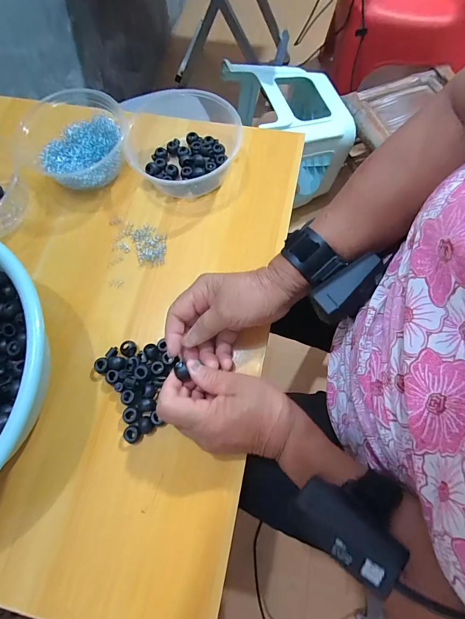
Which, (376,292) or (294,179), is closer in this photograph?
(376,292)

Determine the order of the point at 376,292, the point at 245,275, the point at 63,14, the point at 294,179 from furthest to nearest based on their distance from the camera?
the point at 63,14, the point at 294,179, the point at 245,275, the point at 376,292

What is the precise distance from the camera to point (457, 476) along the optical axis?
0.166m

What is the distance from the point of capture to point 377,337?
25.9cm

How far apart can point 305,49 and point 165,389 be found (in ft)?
4.036

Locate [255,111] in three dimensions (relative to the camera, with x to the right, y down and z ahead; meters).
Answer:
(0.076, -0.659, 1.076)

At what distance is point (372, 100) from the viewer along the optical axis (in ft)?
2.754

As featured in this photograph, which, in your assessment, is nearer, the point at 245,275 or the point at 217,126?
the point at 245,275

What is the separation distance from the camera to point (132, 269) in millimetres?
401

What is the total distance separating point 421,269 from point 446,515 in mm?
140

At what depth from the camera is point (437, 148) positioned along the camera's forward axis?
25.9cm

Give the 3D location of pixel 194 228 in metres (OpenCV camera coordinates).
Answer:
(-0.049, -0.103, 0.410)

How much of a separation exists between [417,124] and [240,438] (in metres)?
0.303

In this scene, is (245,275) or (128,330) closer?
(245,275)

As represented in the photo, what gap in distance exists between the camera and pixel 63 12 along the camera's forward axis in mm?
710

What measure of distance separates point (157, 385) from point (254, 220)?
24.1cm

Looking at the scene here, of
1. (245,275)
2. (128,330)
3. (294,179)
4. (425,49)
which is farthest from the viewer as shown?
(425,49)

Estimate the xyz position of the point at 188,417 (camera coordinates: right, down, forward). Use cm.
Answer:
(-3.8, 9.3, 28.0)

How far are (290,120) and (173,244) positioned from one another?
20.47 inches

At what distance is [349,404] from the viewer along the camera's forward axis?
0.299 m

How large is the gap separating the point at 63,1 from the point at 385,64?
0.815 metres

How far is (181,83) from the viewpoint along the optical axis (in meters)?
1.105

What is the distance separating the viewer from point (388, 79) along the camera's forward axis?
908 millimetres
